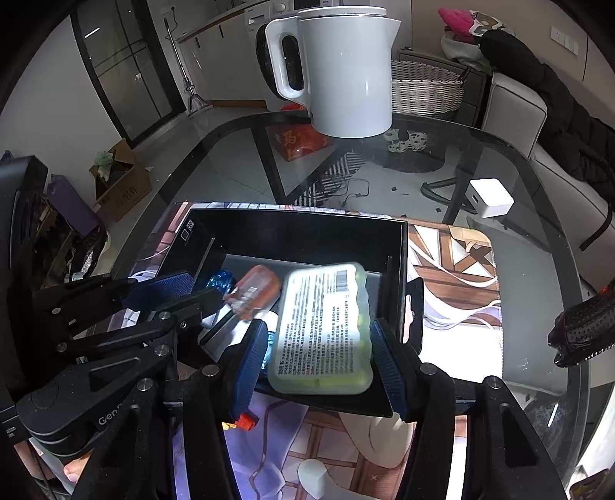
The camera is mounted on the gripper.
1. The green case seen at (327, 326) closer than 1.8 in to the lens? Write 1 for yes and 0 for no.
0
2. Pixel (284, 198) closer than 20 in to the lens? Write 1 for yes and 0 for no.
1
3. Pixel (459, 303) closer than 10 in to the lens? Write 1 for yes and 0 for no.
1
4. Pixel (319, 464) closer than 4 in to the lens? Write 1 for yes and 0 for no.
0
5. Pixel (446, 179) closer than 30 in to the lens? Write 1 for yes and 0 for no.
1
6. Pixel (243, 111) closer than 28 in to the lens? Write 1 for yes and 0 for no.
0
